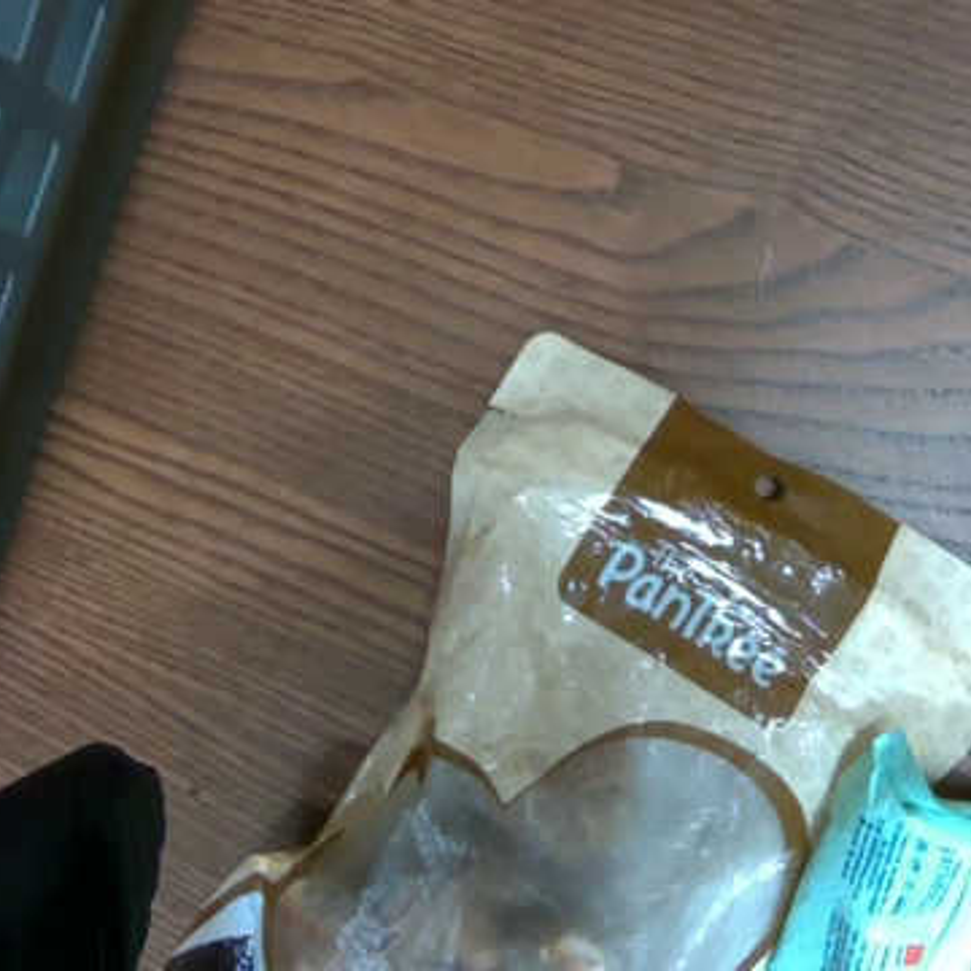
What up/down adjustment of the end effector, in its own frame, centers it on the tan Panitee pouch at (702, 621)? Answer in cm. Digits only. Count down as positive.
+5.7
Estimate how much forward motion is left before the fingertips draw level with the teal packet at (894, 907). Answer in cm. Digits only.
7.0
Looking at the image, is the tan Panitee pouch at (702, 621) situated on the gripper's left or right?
right
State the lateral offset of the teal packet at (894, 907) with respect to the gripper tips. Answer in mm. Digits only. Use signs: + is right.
+78
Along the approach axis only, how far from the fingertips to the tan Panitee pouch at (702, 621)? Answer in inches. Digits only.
4.5
